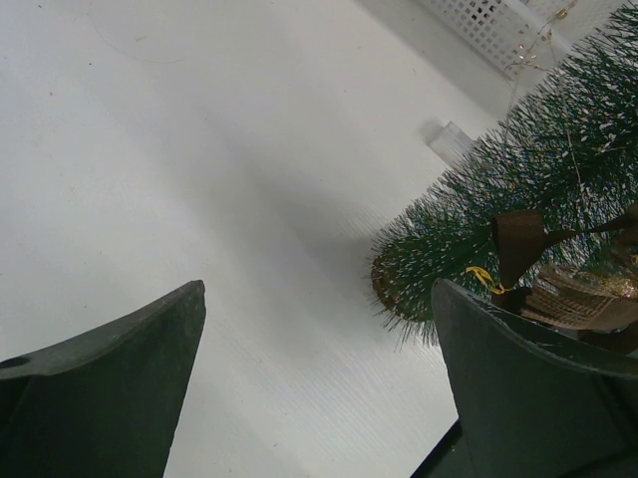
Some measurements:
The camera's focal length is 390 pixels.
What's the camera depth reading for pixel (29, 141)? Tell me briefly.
Approximately 37.6cm.
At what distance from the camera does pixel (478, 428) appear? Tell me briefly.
Looks like 10.7cm.
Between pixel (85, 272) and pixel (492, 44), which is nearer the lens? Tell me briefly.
Going with pixel (85, 272).
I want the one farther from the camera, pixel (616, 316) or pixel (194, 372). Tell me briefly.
The more distant is pixel (194, 372).
